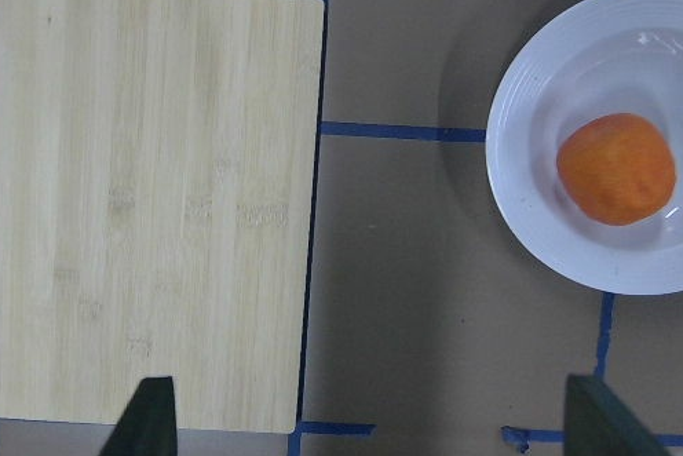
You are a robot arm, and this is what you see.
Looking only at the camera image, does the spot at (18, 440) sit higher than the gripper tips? no
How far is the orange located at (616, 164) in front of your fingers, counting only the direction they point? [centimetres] 29
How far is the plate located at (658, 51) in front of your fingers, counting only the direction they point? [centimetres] 32
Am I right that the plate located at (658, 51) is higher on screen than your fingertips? yes
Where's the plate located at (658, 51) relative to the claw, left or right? right
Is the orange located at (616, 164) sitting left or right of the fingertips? right
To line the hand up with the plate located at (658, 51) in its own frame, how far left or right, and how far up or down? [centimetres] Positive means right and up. (24, 11)
